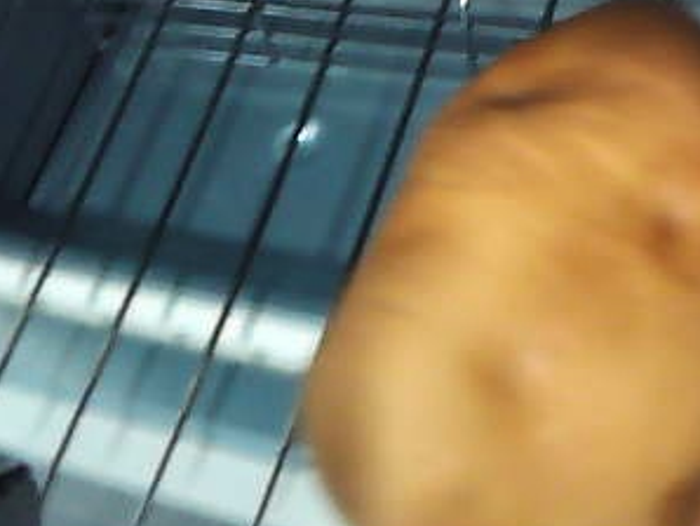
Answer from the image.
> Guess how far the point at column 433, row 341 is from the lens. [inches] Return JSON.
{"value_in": 4.9}
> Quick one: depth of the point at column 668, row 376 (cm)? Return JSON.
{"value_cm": 11.8}
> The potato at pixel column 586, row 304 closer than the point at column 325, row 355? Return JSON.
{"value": true}
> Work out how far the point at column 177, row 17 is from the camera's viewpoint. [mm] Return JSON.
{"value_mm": 312}
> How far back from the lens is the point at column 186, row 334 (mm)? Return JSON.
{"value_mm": 257}
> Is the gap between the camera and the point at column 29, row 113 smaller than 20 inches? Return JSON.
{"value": true}
